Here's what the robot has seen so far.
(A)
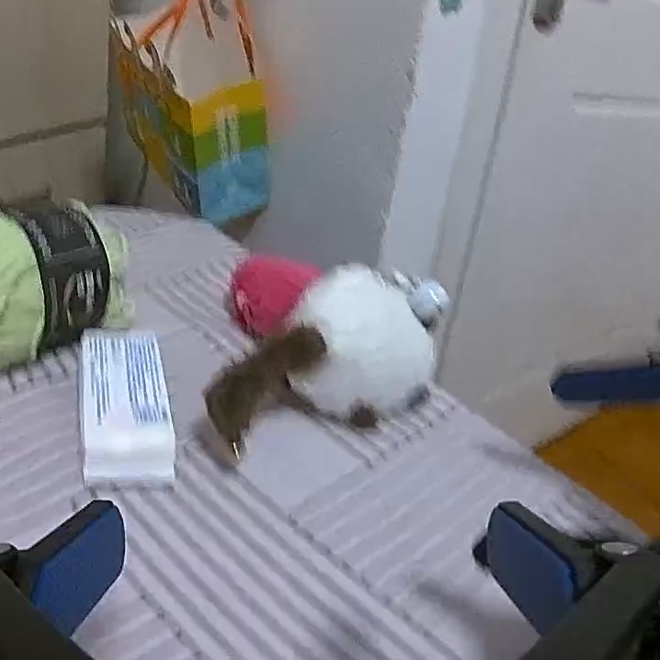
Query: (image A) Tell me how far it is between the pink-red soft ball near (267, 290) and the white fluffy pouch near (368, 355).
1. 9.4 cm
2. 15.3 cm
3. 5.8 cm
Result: 1
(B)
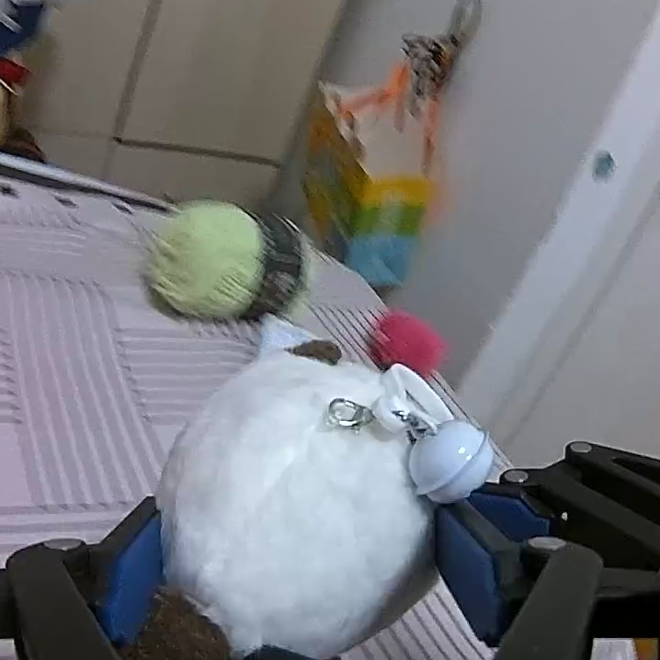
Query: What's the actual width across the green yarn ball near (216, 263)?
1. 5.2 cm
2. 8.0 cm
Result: 2
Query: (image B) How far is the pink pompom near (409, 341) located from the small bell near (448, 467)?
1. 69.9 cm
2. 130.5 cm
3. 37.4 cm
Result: 3
